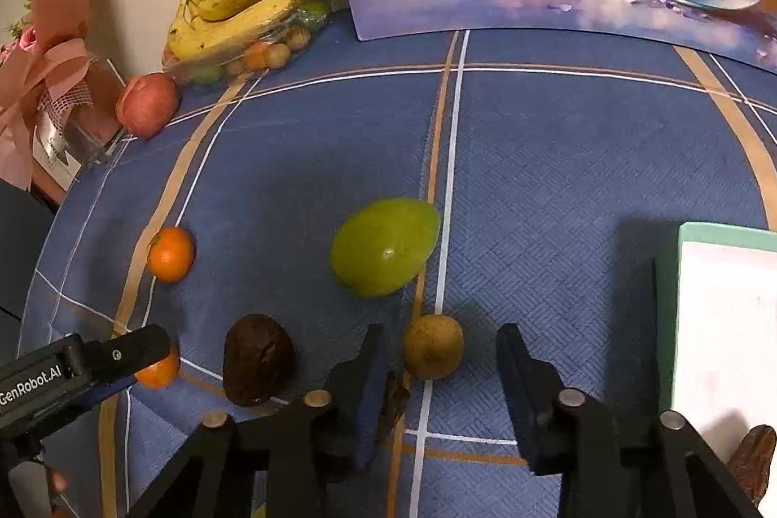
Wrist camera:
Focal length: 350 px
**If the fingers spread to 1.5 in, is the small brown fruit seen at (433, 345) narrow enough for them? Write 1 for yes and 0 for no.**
1

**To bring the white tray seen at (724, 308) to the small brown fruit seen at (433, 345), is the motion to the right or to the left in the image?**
Left

